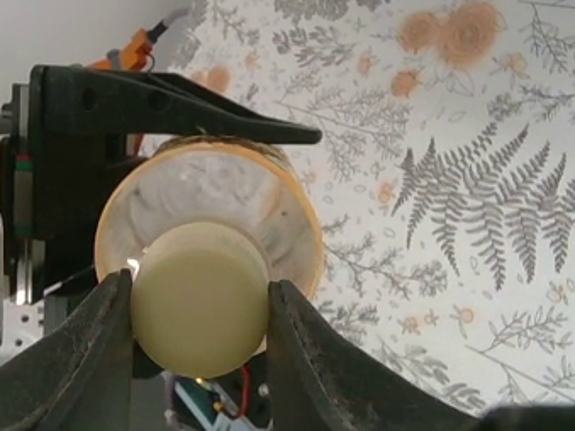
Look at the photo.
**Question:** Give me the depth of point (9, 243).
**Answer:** 23.0cm

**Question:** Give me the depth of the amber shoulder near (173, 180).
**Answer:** 17.1cm

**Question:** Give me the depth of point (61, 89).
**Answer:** 21.4cm

